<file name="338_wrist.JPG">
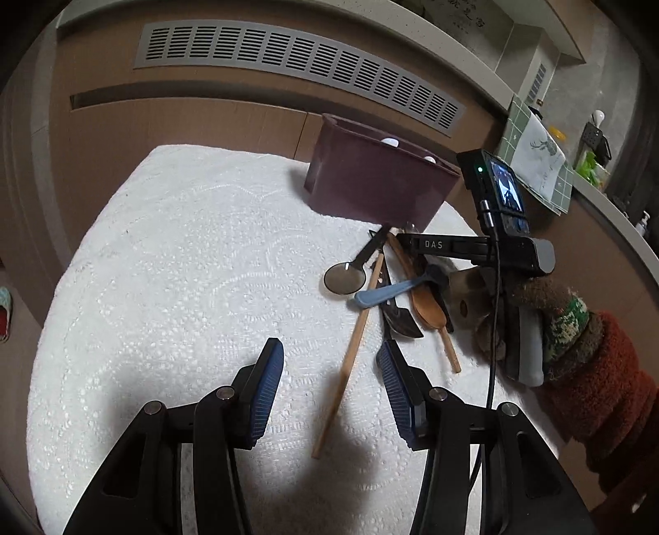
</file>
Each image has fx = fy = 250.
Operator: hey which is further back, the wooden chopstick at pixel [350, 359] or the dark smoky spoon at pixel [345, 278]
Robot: dark smoky spoon
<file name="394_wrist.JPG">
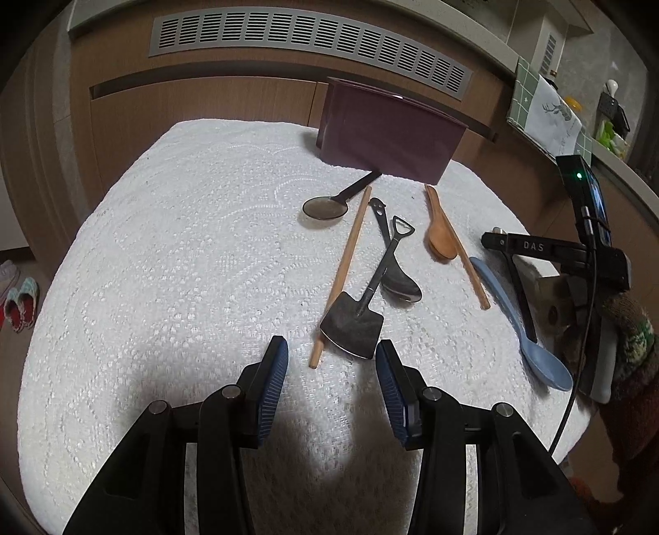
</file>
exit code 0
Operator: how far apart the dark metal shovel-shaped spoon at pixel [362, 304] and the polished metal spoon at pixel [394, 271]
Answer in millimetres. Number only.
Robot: 44
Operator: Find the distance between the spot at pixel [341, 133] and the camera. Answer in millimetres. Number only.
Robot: 258
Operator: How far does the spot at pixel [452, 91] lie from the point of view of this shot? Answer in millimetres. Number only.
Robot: 357
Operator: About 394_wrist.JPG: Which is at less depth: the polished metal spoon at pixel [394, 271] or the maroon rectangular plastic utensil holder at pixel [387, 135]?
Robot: polished metal spoon
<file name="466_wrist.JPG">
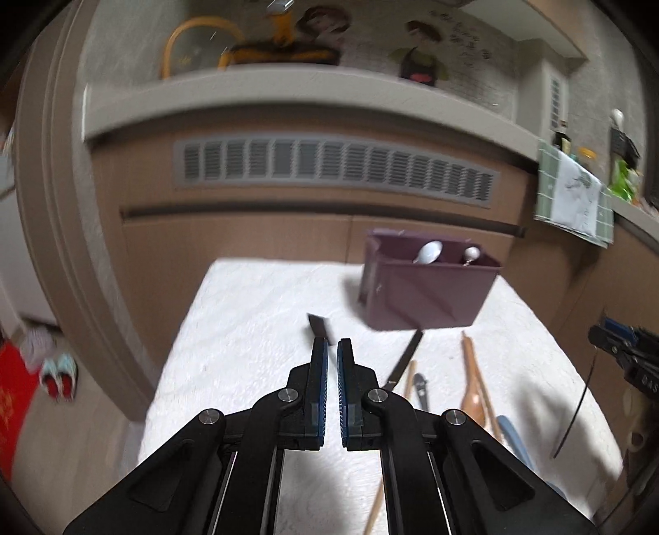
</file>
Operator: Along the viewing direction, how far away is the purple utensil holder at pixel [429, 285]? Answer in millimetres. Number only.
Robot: 285
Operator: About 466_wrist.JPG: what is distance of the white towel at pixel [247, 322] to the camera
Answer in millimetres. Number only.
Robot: 311
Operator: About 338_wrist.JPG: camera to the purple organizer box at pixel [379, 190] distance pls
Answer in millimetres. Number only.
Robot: 281
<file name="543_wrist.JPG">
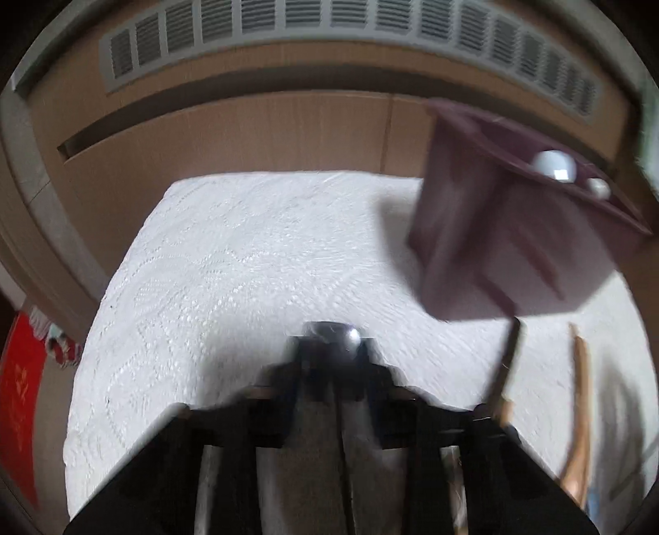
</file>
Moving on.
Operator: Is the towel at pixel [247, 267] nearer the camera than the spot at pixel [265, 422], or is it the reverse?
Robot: spot at pixel [265, 422]
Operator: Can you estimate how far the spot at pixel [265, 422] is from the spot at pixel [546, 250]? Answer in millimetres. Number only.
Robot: 151
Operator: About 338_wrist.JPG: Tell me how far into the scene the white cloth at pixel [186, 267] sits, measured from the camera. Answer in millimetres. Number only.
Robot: 173
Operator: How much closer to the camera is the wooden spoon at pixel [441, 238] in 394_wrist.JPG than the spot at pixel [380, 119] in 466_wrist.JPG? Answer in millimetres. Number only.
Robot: 120
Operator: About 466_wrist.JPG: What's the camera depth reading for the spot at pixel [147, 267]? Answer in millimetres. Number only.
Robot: 411
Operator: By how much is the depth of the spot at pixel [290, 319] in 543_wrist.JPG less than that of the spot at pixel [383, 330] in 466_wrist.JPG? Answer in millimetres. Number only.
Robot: 181
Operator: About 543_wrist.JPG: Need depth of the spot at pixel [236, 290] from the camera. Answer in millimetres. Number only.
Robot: 152
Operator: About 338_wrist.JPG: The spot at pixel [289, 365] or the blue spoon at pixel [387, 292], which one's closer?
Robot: spot at pixel [289, 365]
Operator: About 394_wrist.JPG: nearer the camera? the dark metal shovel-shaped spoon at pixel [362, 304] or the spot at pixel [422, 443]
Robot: spot at pixel [422, 443]
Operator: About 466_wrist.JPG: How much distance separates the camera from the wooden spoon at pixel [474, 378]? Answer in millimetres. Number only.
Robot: 245
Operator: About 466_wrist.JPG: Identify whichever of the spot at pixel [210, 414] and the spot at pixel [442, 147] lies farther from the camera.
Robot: spot at pixel [442, 147]
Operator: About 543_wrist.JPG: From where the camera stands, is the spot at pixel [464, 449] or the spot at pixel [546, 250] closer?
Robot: spot at pixel [464, 449]
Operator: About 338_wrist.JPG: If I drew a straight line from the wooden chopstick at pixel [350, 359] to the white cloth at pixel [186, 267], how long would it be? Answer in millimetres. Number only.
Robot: 141
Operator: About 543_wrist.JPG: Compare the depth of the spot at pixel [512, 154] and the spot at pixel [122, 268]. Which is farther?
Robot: spot at pixel [122, 268]
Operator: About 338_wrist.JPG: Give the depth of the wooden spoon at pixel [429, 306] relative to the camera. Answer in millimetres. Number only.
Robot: 224
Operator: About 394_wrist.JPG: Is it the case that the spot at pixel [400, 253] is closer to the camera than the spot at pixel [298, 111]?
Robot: yes
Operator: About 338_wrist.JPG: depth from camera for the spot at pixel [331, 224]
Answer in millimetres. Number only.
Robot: 283
